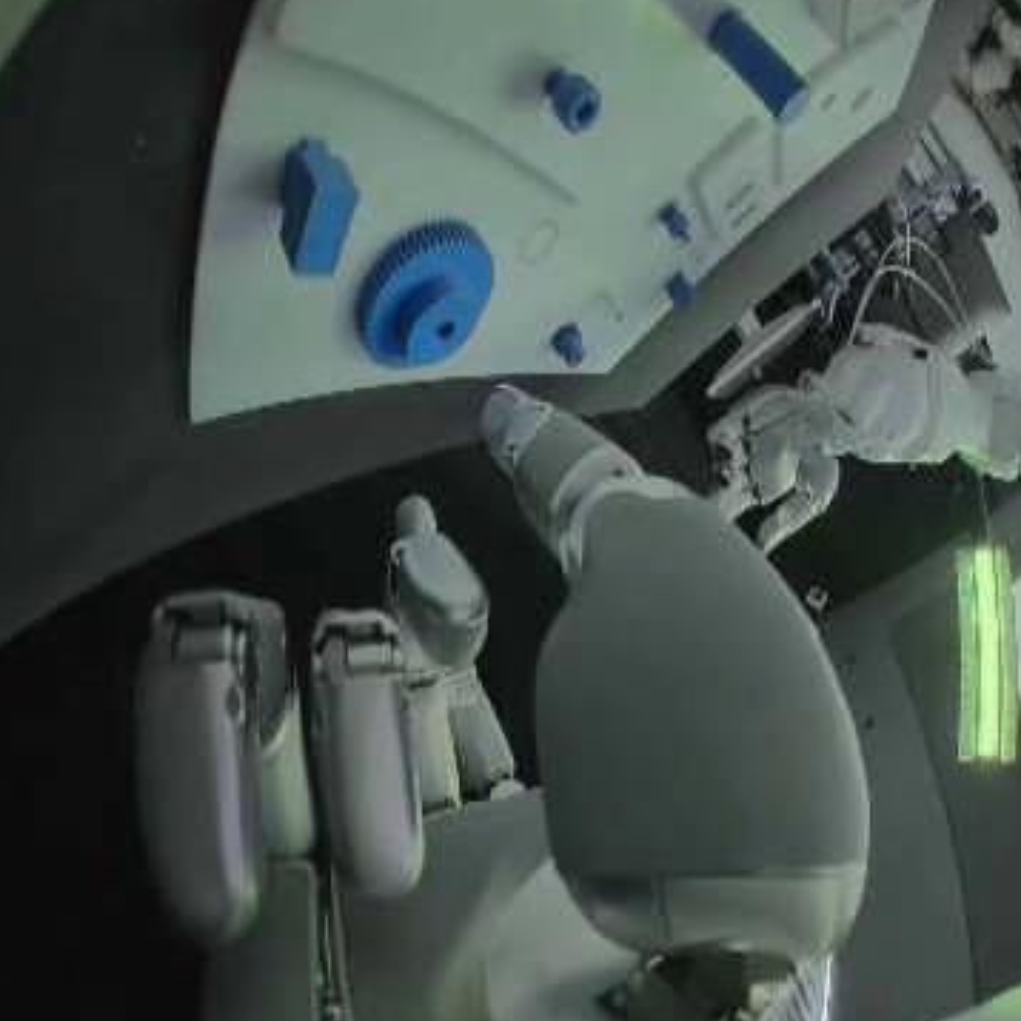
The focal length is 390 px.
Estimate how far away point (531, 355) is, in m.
0.267
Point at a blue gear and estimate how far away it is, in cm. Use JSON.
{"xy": [429, 289], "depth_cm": 13.1}
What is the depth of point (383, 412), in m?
0.223
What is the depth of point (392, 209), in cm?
10.5
